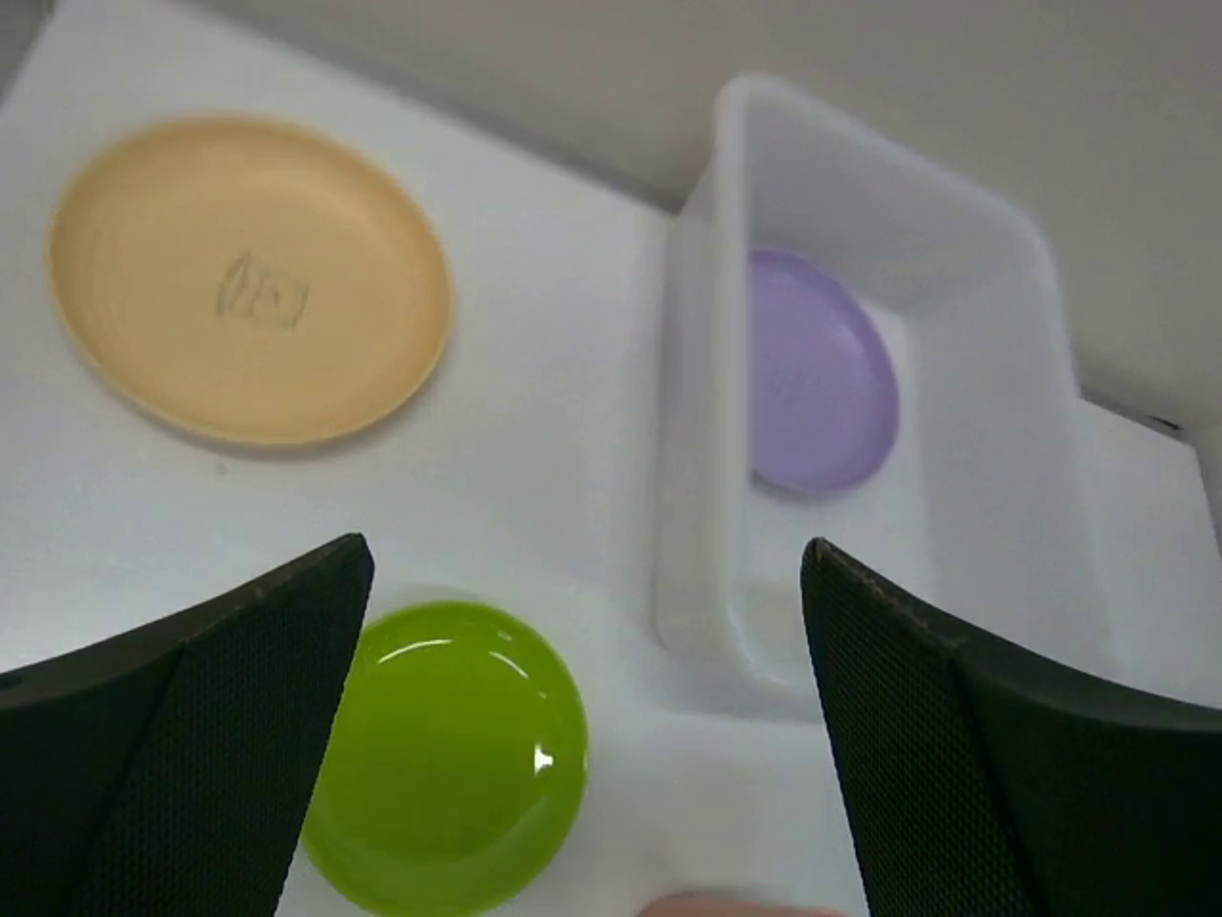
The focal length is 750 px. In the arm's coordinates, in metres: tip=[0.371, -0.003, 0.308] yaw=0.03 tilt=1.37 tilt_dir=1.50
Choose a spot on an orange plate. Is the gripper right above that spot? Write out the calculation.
Orange plate: pixel (252, 281)
Where the gripper would land: (350, 725)
Offset right in the picture ≈ -0.097 m
Offset up in the picture ≈ 0.242 m
Picture right, in the arm's axes = (cos(yaw), sin(yaw)) = (cos(0.03), sin(0.03)) = (1.000, 0.030)
Picture up, in the arm's axes = (-sin(yaw), cos(yaw)) = (-0.030, 1.000)
Move = offset right × picture right + offset up × picture up = -0.097 × (1.000, 0.030) + 0.242 × (-0.030, 1.000) = (-0.104, 0.239) m
Target = tip + move = (0.371, -0.003) + (-0.104, 0.239) = (0.267, 0.236) m
Distance to move = √((-0.104)² + 0.239²) = 0.261 m
Lined up (within 0.02 m)? 0.261 ≥ 0.02, so no
